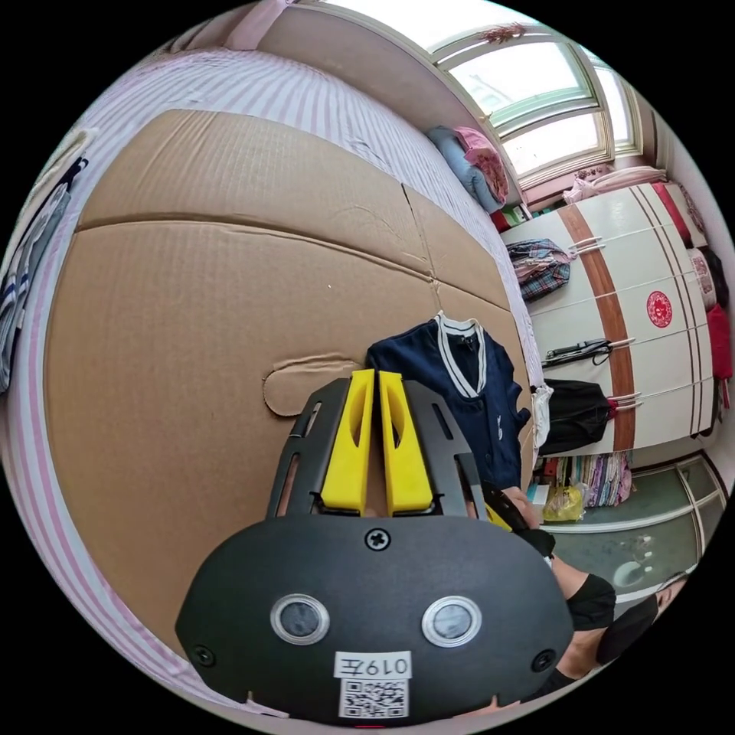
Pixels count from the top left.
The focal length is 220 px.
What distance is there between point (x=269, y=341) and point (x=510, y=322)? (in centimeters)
About 113 centimeters.
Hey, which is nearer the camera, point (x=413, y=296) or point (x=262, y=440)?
I'd say point (x=262, y=440).
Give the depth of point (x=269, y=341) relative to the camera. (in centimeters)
It's roughly 21 centimeters from the lens.
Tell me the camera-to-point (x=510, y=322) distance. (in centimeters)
It's 95 centimeters away.
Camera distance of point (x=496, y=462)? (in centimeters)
Around 52 centimeters.
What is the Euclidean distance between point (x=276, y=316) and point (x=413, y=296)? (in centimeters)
They're about 28 centimeters apart.
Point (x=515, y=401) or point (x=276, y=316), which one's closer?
That would be point (x=276, y=316).
